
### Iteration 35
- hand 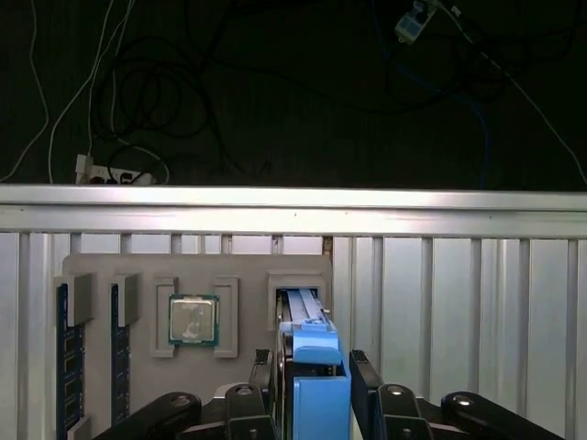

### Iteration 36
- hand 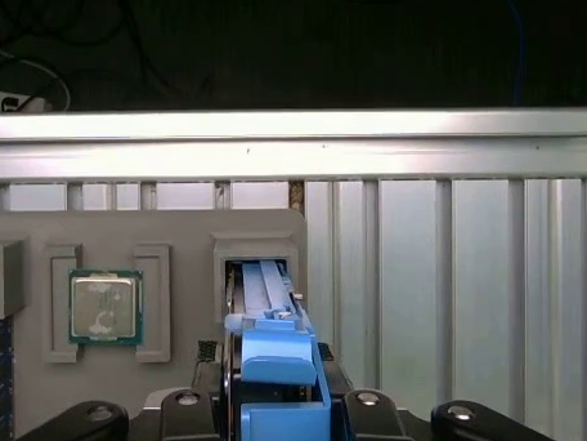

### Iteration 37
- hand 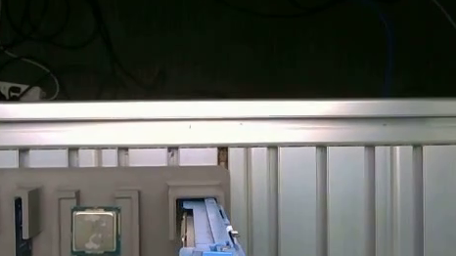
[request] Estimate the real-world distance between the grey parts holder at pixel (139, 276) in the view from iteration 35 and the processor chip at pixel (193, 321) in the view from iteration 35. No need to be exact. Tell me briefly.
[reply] Just about 6cm.
